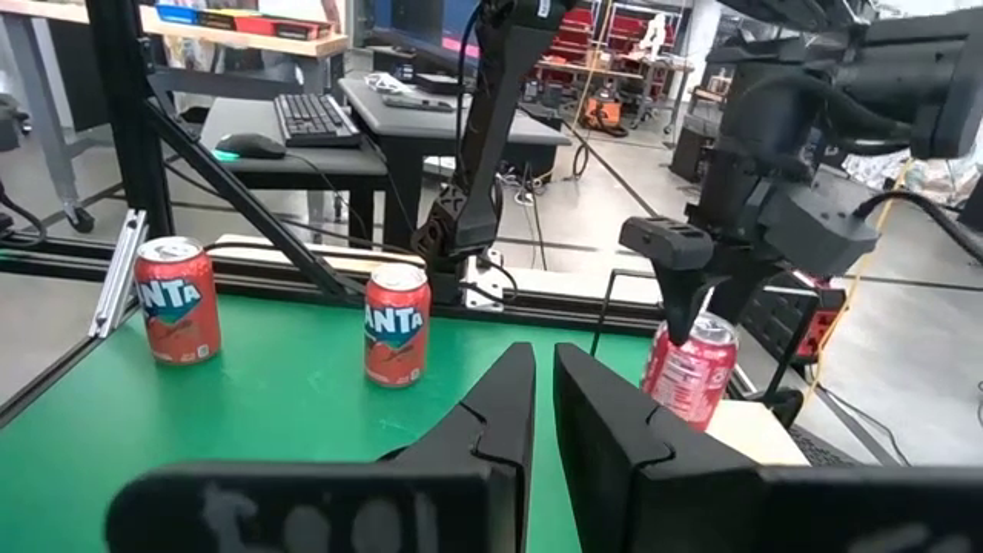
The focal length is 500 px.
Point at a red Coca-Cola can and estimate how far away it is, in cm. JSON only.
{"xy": [691, 367], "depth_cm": 38.9}
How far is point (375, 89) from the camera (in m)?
1.304
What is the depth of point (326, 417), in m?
0.486
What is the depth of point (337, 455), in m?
0.447
